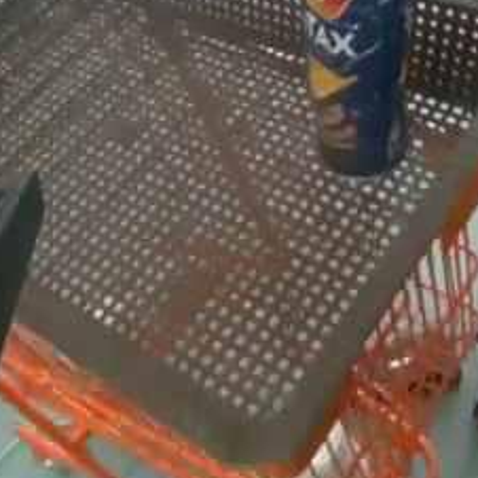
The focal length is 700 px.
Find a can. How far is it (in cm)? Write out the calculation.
Pixel: (356, 30)
Edges: (305, 16), (409, 16)
Size in the image = 409 - 305 = 104 px
Actual size: about 5.9 cm
Distance = focal length * actual size / size in the image = 700 * 5.9 / 104 = 39.7 cm
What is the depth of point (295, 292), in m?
0.472
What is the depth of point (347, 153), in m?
0.483
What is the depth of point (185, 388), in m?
0.374
